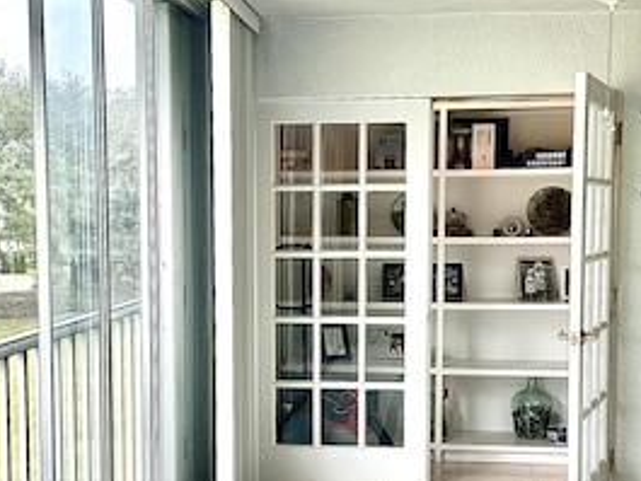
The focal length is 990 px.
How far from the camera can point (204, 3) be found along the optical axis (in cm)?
449

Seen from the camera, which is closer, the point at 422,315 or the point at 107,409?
the point at 107,409

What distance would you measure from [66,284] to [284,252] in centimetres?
228

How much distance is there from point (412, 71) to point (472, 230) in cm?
115

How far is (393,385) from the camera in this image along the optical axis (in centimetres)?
500

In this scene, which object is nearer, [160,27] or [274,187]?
[160,27]

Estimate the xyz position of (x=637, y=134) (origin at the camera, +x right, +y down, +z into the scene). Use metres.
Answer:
(1.52, -0.51, 4.83)

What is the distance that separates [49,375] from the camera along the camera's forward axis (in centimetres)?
267

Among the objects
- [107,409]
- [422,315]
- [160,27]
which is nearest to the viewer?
[107,409]

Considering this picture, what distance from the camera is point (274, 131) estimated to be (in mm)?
5041

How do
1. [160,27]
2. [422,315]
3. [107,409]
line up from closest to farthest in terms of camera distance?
[107,409] < [160,27] < [422,315]

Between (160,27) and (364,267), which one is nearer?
(160,27)

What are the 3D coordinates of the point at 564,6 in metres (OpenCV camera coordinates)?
(1.16, -1.10, 4.79)

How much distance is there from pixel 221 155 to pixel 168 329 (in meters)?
0.85

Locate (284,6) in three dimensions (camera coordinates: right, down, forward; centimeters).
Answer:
(-17, -108, 471)

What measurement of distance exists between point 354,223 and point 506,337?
1325mm

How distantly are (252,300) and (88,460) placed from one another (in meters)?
1.72

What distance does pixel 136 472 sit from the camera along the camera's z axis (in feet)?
13.1

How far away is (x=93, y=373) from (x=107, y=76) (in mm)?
1095

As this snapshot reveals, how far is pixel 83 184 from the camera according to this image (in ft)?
9.66

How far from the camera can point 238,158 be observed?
4.65 m

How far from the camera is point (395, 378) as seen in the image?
5009 millimetres

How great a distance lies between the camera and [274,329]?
5.04 m
